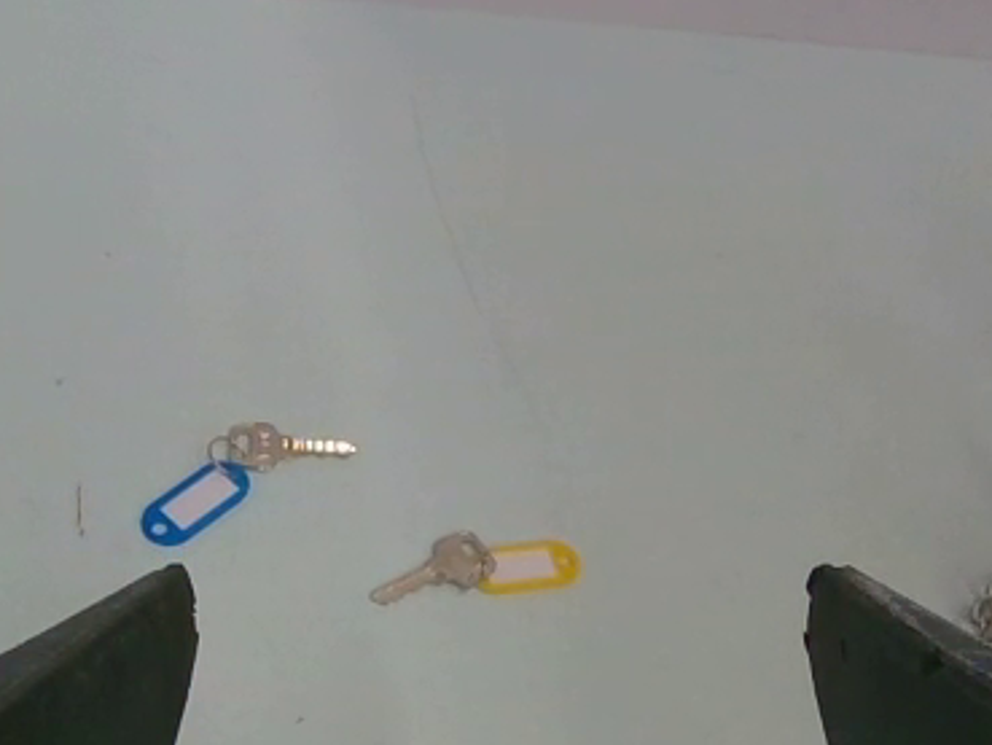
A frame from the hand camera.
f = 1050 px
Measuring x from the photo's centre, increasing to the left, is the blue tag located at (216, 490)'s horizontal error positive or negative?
Positive

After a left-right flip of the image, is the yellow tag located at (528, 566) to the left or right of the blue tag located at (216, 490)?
Left

